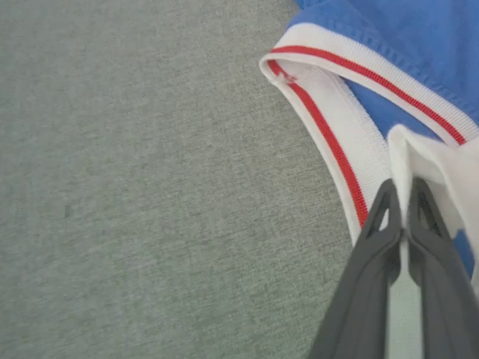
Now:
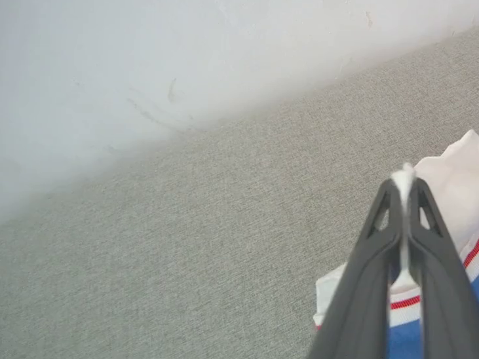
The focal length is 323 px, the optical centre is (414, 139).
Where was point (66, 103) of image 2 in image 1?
out of view
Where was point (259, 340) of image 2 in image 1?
[236, 52]
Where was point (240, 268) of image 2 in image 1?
[222, 0]
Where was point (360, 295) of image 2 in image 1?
on the gripper
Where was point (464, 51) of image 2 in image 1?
out of view
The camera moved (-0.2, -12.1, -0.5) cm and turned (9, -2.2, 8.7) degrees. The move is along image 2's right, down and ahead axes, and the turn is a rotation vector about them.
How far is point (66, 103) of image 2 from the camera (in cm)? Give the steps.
In image 1: out of view, so can't triangulate
Estimated depth ≈ 30.4 cm
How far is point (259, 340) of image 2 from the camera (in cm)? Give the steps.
In image 1: (236, 52)
Lens distortion: small
With the camera's turn undone = (236, 52) rotated by (-9, 2.2, -8.7) degrees = (249, 131)
Parallax in y = 131 - 340 = -209 px
Pixels from centre = 131 - 139 = -8 px
Depth = (focal length * move down - pixels from centre * move ahead) / parallax = (323 * (-12.1) - (-8) * (-0.5)) / (-209) = (-3908.3 - 4) / (-209) = -3912.3 / (-209) = 18.7 cm
